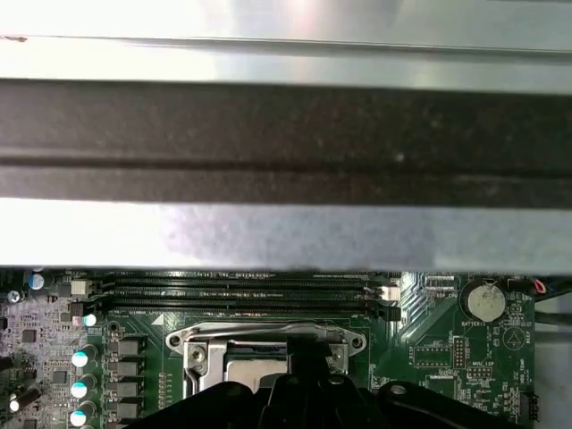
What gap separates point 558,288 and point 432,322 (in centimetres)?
7.8

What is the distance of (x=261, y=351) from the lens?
0.178 meters

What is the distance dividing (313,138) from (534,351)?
0.234 m

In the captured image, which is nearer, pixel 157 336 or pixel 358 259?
pixel 358 259

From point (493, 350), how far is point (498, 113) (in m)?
0.192

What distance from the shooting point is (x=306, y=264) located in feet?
0.118

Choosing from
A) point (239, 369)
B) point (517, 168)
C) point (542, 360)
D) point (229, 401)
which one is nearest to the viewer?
point (517, 168)

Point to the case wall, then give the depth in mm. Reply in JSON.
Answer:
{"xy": [286, 134], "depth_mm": 35}

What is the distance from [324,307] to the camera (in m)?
0.181

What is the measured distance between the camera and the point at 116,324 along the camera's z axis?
18.1cm

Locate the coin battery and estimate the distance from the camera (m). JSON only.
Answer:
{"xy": [484, 299], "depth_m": 0.181}

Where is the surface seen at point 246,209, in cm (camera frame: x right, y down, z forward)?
(-0.4, -0.1, 3.5)

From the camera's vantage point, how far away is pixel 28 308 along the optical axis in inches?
7.08

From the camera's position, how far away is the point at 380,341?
184 millimetres

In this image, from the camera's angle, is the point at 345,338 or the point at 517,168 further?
the point at 345,338

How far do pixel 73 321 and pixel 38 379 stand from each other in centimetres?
3.5

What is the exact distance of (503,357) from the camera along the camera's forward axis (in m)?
0.186

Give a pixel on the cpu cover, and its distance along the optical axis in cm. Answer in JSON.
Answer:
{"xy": [201, 358], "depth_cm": 17.6}

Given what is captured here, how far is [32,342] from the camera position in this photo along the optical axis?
0.179m

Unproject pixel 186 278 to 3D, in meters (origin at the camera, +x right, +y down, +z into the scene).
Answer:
(-0.051, 0.030, 0.181)
